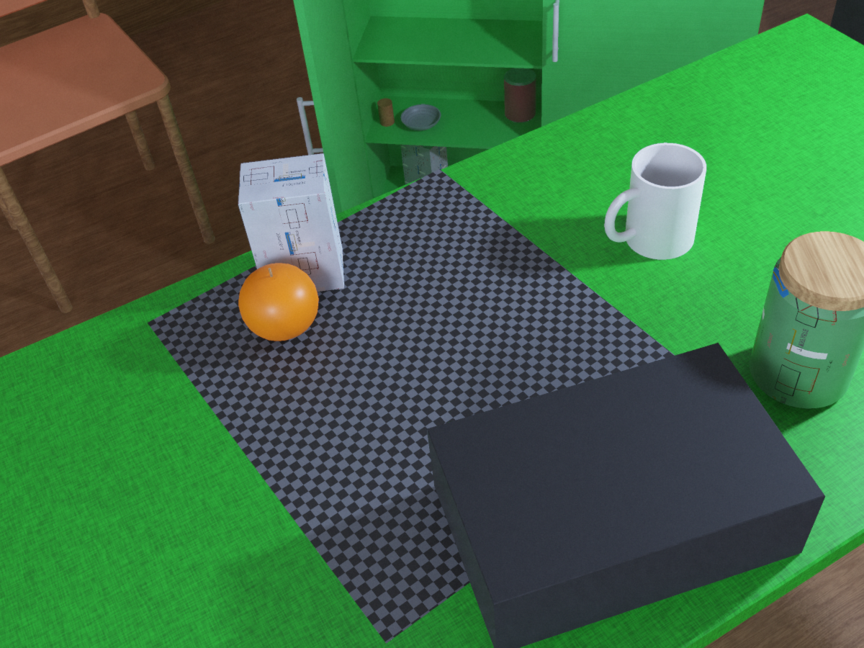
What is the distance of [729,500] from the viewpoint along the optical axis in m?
0.71

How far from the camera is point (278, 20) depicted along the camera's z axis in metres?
3.12

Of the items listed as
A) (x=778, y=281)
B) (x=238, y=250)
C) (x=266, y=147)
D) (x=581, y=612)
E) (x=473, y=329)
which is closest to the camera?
(x=581, y=612)

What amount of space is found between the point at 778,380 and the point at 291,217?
0.47 m

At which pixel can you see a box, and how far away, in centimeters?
(292,217), 92.8 centimeters

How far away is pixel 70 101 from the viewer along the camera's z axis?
2.06 m

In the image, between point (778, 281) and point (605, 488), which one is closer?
point (605, 488)

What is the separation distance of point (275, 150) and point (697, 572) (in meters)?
2.13

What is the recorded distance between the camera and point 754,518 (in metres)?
0.69

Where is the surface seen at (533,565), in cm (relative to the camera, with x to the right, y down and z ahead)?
(7.2, 17.2, 68.2)

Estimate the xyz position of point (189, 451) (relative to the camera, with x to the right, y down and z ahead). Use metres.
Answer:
(-0.223, 0.117, 0.879)

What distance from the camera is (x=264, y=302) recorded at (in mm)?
912

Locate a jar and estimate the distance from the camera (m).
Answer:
(811, 321), 0.776 m

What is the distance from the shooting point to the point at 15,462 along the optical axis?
88.5 cm

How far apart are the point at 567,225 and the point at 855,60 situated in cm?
47.8

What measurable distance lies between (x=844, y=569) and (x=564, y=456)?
1.19 meters

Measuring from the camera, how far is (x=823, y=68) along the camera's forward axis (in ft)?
3.96

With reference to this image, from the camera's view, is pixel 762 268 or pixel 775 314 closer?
pixel 775 314

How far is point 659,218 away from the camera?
0.96m
